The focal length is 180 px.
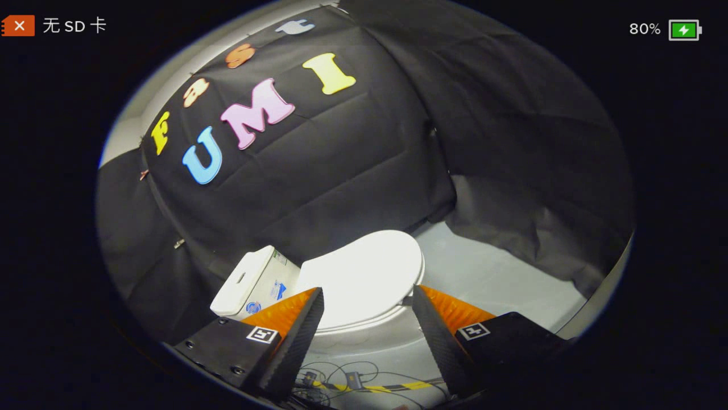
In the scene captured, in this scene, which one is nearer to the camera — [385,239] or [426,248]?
[385,239]

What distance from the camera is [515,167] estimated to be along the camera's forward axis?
57.2 centimetres

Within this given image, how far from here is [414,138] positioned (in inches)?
36.30

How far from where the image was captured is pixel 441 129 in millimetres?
808

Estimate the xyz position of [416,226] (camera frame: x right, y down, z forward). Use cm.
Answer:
(34.8, 16.4, 133.0)

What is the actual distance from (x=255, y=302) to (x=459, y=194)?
1200 millimetres

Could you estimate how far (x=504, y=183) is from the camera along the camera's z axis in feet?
2.24

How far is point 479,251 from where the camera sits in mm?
812

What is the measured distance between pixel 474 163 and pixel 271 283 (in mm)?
1061

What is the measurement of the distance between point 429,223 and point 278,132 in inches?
47.16

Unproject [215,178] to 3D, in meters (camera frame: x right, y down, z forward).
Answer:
(-0.929, -0.202, 0.792)

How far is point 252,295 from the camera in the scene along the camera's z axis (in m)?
0.41

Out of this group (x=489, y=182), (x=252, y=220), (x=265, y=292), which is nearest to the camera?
(x=265, y=292)

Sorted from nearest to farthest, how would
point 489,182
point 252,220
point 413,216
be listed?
point 489,182 < point 252,220 < point 413,216

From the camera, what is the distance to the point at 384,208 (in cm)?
108.6

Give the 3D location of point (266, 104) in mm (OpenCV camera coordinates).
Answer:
(-541, -623, 694)

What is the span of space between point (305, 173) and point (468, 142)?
841 millimetres

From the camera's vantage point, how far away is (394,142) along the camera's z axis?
91.9cm

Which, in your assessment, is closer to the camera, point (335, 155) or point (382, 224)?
point (335, 155)

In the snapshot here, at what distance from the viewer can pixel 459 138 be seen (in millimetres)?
751

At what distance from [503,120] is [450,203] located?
824mm

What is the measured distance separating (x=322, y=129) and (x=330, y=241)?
754 mm

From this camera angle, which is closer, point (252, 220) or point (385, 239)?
point (385, 239)
